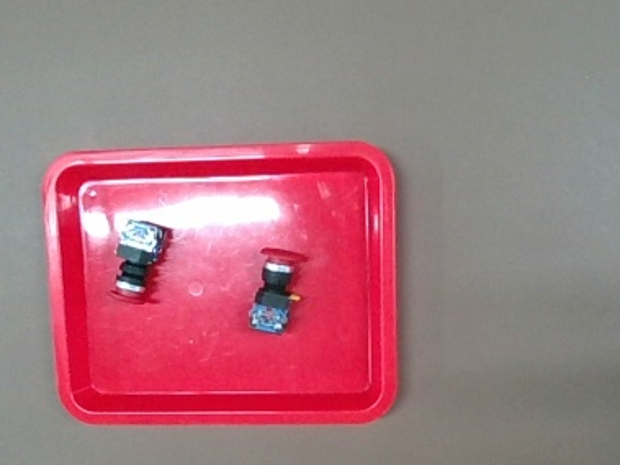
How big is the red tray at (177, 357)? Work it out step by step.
Real span ≈ 33.5 cm
Edges: (50, 290), (395, 280)
Span in pixels = sqrt((395 - 50)^2 + (290 - 280)^2) = 345 px
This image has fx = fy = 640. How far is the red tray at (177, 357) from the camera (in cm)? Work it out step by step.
Depth = focal length * real span / span in pixels = 640 * 33.5 / 345 = 62.1 cm
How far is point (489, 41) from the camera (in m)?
0.588
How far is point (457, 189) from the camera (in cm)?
60.7
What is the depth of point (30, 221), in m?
0.635
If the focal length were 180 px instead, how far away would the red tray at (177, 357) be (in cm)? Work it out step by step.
Depth = focal length * real span / span in pixels = 180 * 33.5 / 345 = 17.5 cm
